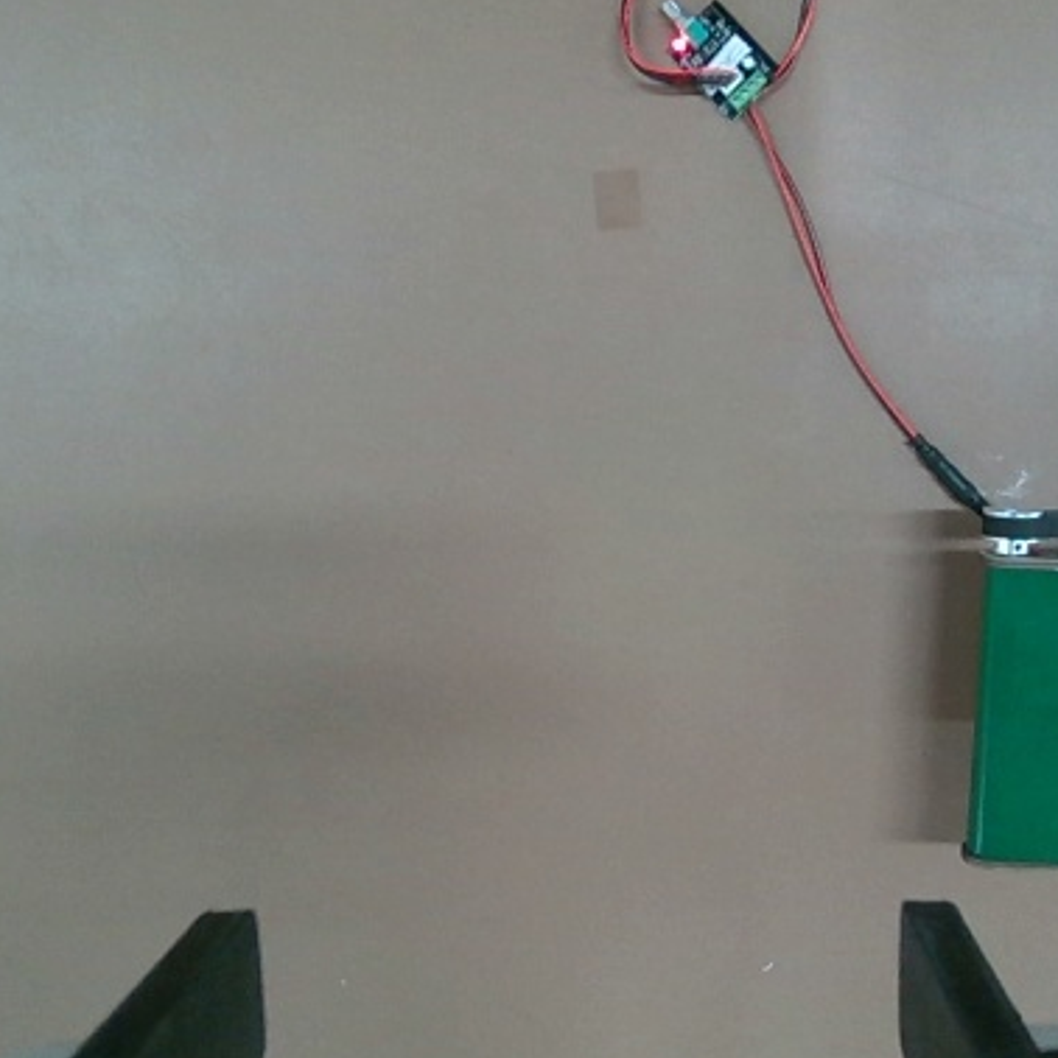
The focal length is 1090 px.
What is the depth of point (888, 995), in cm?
62.4
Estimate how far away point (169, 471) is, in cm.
59.3
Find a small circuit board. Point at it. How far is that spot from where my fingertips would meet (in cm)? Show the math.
Where the fingertips would meet: at (587, 932), depth ≈ 16.4 cm
Small circuit board: at (712, 40), depth ≈ 54.5 cm
Ahead = object depth - fingertip depth = 54.5 - 16.4 = 38.1 cm
Right of the fingertips ≈ 3.9 cm
Down from the fingertips ≈ -30.5 cm
Distance = sqrt(ahead^2 + right^2 + down^2) = sqrt(38.1^2 + 3.9^2 + (-30.5)^2) = 49.0 cm
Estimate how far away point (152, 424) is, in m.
0.59
